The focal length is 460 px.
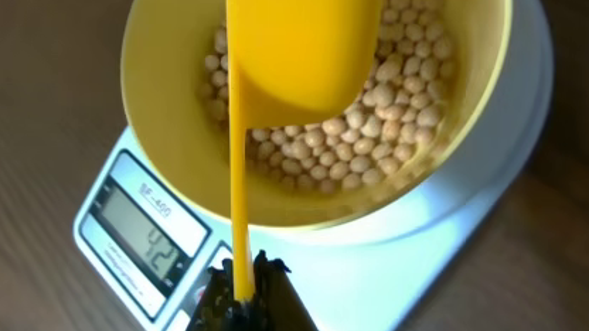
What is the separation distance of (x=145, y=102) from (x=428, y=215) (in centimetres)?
10.4

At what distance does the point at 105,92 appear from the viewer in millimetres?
262

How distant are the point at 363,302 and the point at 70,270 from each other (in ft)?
0.560

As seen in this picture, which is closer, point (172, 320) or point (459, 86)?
point (459, 86)

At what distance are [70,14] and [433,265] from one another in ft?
0.867

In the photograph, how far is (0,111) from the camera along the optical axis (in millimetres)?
293

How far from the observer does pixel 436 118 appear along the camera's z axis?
6.09 inches

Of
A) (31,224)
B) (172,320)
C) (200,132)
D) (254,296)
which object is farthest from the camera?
(31,224)

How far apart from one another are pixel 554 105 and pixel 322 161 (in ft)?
0.306

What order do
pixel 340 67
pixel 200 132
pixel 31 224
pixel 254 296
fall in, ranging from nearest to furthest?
pixel 254 296 → pixel 340 67 → pixel 200 132 → pixel 31 224

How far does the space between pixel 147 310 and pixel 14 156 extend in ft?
0.501

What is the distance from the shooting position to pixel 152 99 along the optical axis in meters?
0.158

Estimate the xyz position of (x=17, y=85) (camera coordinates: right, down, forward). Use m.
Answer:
(-0.190, -0.055, 0.290)

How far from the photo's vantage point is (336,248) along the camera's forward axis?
7.09 inches

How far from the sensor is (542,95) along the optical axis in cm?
16.6

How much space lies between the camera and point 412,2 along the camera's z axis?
162 mm

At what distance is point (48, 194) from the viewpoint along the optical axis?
0.871ft

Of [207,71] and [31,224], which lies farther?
[31,224]

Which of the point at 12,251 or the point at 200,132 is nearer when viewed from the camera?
the point at 200,132

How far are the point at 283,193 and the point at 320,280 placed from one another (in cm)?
4.1

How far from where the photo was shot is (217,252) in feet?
0.654

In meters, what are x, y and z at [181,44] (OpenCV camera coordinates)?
(-0.044, -0.047, 0.171)

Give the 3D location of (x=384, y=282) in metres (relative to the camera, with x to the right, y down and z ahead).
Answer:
(0.032, 0.042, 0.174)
